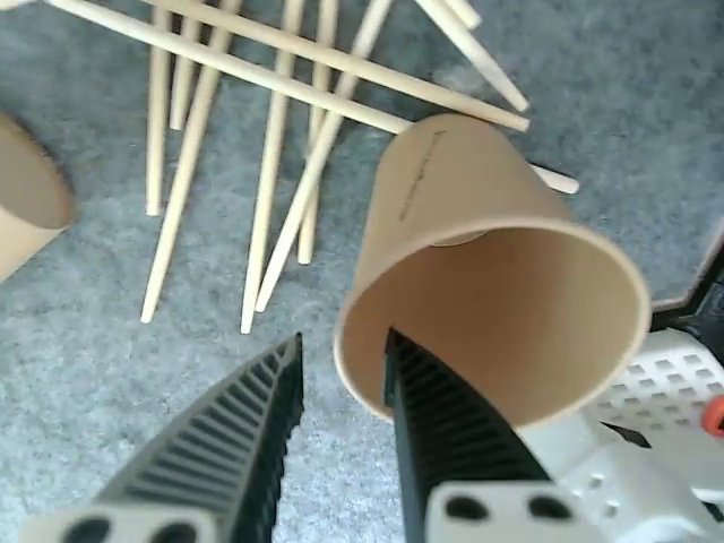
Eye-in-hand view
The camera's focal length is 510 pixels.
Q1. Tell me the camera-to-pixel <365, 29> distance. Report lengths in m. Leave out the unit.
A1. 0.172

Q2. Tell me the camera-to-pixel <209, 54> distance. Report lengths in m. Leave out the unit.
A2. 0.172

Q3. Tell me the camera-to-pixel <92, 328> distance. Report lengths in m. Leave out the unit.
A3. 0.230

